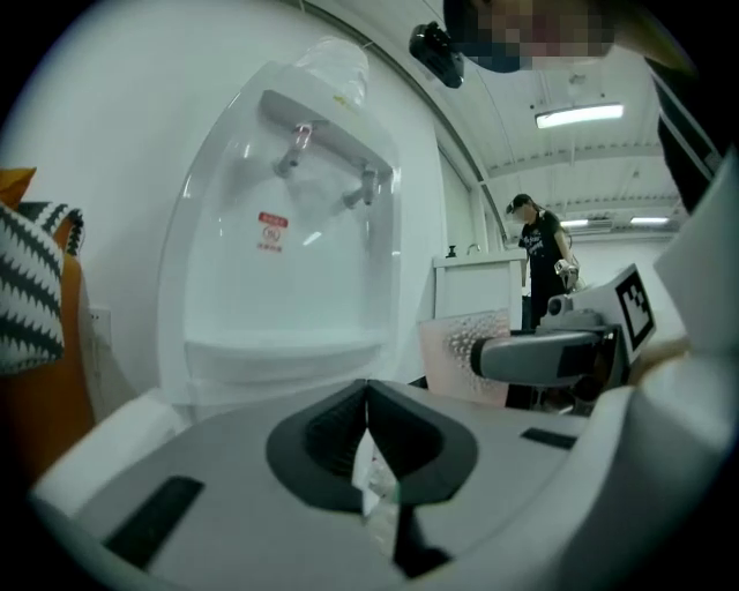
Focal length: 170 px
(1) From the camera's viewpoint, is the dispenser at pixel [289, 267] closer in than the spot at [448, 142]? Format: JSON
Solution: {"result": true}
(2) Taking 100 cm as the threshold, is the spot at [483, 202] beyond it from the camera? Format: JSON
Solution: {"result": true}
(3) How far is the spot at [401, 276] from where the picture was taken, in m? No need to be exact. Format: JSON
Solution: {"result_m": 0.79}
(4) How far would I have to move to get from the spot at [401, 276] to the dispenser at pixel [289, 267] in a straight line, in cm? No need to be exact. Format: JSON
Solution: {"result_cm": 65}
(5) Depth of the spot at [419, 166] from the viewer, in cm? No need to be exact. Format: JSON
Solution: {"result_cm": 98}
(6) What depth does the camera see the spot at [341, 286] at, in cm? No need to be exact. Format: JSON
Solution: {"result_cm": 24}
